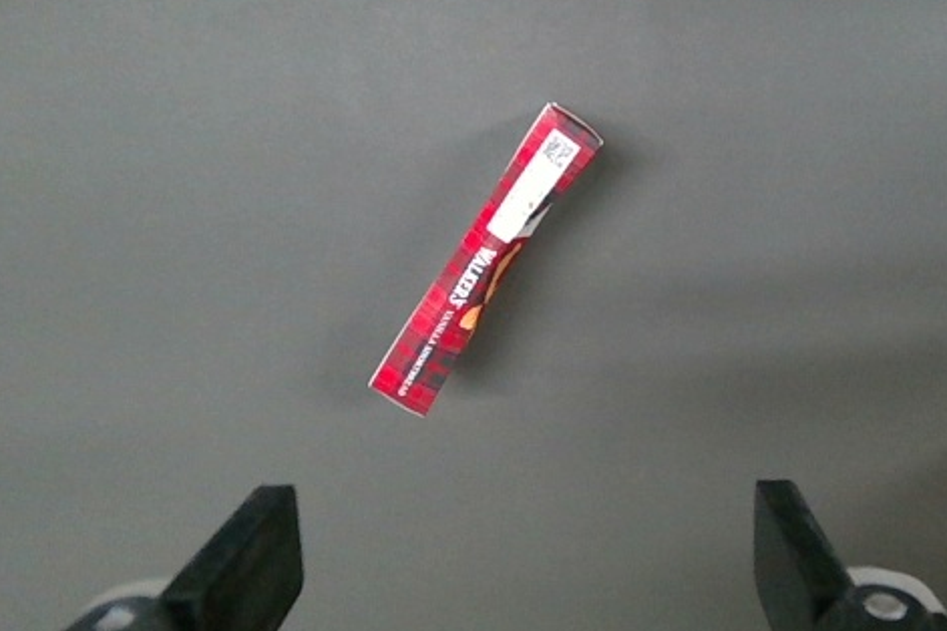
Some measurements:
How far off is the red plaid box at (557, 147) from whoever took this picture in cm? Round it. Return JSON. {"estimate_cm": 47}
